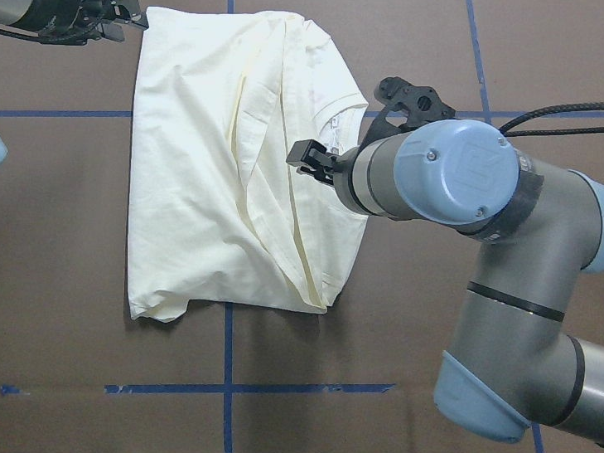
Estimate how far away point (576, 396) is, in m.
0.438
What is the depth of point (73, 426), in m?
0.738
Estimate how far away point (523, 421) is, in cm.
44.2
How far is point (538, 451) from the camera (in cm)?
73.4
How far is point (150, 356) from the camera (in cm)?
76.8
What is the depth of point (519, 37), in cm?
95.0
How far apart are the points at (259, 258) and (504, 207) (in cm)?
41.6
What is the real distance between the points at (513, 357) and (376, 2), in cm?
68.9
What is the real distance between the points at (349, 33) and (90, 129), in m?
0.445
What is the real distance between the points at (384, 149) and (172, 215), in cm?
40.3
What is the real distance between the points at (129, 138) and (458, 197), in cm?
58.3
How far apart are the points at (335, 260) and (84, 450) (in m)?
0.410
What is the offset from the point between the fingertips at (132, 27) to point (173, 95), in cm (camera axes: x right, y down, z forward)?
3.4, 6.5, 15.0
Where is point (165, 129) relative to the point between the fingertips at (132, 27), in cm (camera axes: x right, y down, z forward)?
2.5, 11.9, 12.1
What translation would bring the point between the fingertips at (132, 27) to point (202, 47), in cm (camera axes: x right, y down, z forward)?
7.8, -1.3, 16.3
